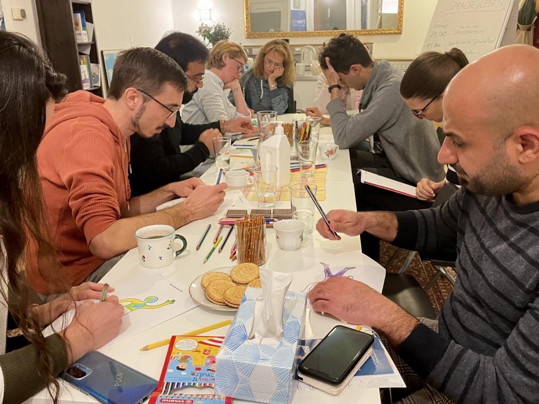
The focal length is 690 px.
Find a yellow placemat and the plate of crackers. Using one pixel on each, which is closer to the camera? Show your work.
Yellow placemat: at (293, 180), depth ≈ 217.6 cm
Plate of crackers: at (224, 286), depth ≈ 134.3 cm
Comparison: 134.3 < 217.6
Closer to the camera: plate of crackers
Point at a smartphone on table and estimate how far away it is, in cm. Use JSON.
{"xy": [335, 359], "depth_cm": 115.3}
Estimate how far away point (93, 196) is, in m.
1.576
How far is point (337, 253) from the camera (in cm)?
156.7
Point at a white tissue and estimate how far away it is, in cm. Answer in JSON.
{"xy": [270, 308], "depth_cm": 112.5}
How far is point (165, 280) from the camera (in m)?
1.442
